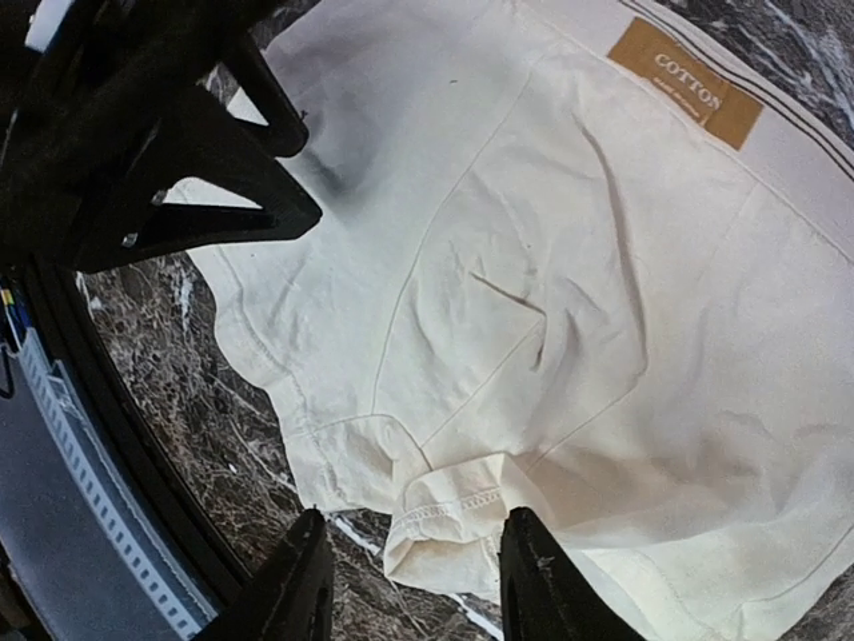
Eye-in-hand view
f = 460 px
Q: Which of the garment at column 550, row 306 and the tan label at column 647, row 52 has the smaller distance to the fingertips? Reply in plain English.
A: Closer one's the garment.
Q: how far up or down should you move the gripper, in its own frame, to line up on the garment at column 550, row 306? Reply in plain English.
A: It's 2.6 cm up.
